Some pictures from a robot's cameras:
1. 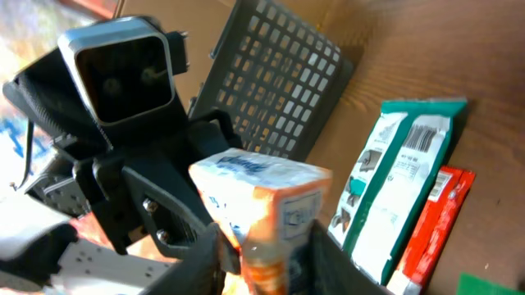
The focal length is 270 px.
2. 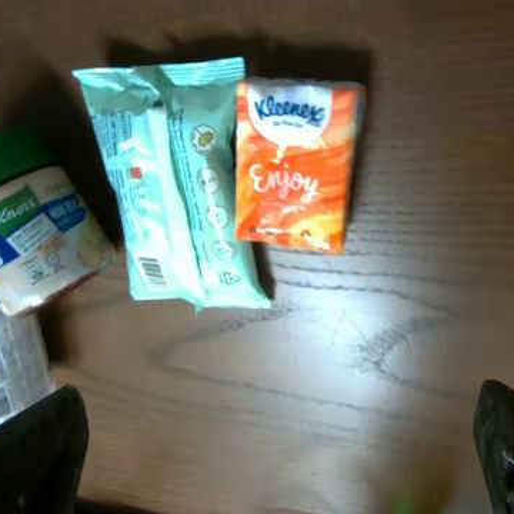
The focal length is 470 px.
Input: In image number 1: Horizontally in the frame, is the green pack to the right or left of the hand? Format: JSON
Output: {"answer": "right"}
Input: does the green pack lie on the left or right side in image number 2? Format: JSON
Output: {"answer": "left"}
